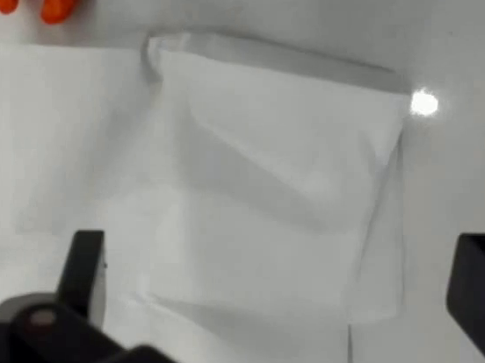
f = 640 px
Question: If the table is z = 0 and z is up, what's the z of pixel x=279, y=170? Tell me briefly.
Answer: It's 0mm up.

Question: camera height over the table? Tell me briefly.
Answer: It's 194mm up.

